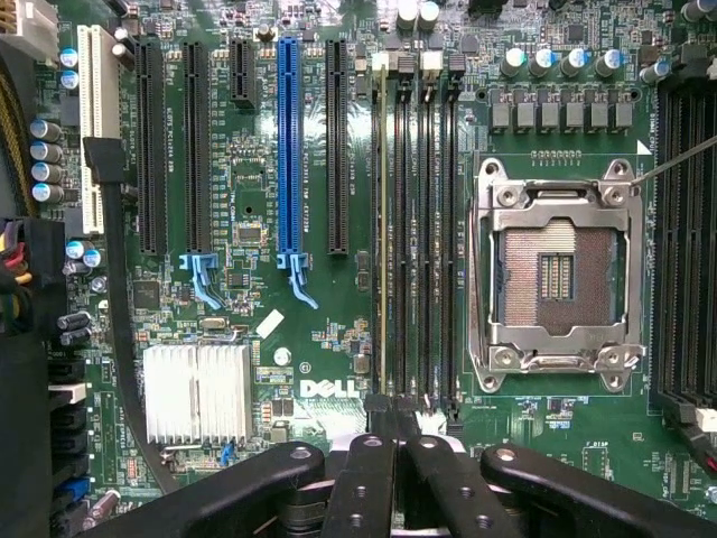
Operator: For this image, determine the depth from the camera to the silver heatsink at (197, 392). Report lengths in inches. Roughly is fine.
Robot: Roughly 8 in.
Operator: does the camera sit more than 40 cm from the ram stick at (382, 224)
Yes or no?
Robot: no
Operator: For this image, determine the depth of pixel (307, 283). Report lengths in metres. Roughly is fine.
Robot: It's about 0.20 m away.
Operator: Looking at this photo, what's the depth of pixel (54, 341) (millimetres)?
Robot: Somewhere near 197 mm.
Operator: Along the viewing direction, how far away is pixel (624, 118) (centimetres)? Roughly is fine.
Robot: 18 cm from the camera.
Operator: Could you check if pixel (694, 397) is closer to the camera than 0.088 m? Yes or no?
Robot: no
